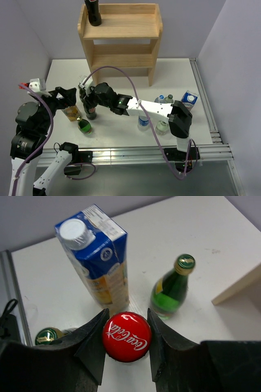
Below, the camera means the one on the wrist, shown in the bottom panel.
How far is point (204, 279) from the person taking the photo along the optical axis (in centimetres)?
42.1

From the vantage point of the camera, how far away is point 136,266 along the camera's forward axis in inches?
17.14

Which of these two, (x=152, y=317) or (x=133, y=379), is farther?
(x=133, y=379)

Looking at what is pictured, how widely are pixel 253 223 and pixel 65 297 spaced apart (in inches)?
23.96

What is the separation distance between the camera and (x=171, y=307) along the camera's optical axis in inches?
12.41

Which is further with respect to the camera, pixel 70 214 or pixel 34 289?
pixel 70 214

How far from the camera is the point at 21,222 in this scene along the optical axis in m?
0.40

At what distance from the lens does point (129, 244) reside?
464 millimetres

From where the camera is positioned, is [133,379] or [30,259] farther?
[30,259]

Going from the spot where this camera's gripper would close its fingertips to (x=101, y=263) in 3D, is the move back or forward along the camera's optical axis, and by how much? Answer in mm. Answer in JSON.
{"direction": "forward", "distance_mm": 42}

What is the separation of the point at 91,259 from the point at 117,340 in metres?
0.12

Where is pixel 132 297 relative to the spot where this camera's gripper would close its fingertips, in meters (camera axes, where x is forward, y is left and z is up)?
(0.250, -0.003, 0.007)

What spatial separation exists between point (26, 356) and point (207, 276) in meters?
0.45

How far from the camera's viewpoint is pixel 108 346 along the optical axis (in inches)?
3.57

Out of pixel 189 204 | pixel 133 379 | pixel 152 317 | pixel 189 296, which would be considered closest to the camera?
pixel 152 317

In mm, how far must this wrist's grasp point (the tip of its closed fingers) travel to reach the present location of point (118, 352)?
64

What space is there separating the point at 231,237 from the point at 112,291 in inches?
16.70

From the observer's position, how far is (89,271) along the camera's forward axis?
19.6 cm

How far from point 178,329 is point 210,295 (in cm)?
12.5

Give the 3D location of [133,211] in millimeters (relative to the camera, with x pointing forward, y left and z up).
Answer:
(516, 2, 263)

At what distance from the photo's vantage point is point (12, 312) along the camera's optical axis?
0.38m

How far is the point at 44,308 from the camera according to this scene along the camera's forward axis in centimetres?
38.6

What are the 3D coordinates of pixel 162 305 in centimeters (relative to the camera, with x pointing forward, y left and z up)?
(31.3, -5.6, -2.4)

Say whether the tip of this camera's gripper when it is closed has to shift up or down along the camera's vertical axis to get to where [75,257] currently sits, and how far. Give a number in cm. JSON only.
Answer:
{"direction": "up", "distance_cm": 5.9}

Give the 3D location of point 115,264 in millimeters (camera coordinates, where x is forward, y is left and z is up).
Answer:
(210, 24, 38)

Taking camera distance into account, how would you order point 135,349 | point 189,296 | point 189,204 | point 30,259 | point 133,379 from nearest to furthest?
1. point 135,349
2. point 133,379
3. point 189,296
4. point 30,259
5. point 189,204

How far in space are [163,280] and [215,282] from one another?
0.707 ft
